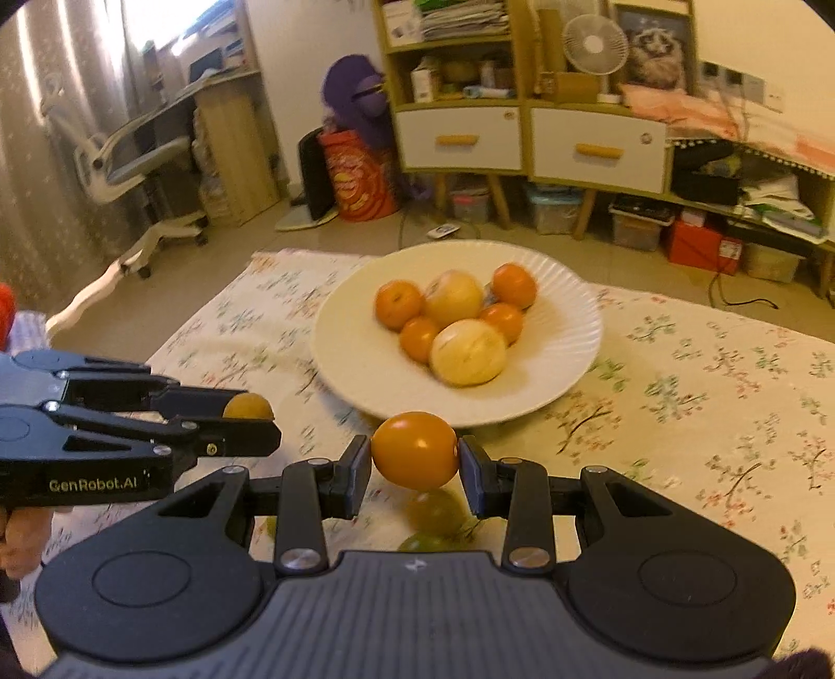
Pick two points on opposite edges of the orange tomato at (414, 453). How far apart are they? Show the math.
Physical size ~ 2.9 cm
Edges: (410, 412), (418, 490)
Apparent size = sqrt((418 - 410)**2 + (490 - 412)**2) = 78 px
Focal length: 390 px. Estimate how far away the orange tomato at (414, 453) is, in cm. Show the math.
Distance from the camera = focal length * physical size / apparent size = 390 * 2.9 / 78 = 14.5 cm
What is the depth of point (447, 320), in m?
0.282
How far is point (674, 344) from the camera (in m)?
0.263
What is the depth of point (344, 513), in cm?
9.7
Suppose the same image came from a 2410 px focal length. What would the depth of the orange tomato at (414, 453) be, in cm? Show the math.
Distance from the camera = focal length * physical size / apparent size = 2410 * 2.9 / 78 = 89.6 cm
